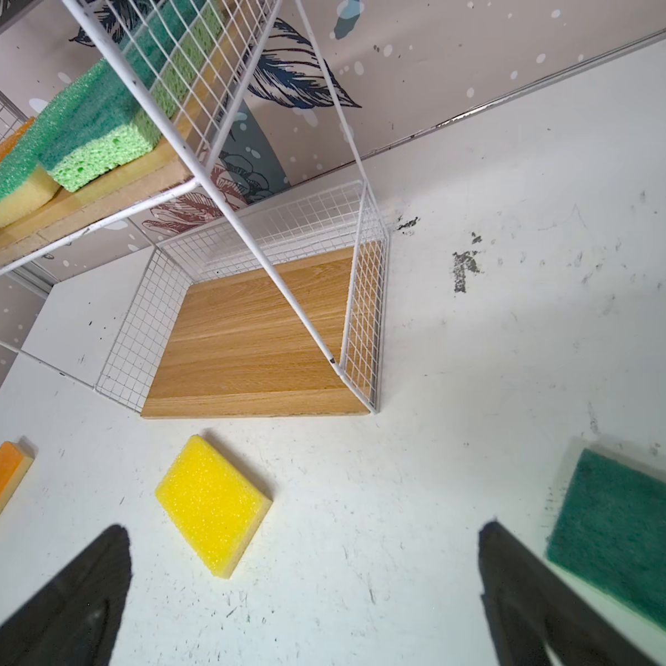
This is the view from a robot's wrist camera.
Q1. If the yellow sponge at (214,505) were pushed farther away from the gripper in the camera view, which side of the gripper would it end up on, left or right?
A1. left

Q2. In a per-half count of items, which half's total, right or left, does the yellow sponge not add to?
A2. right

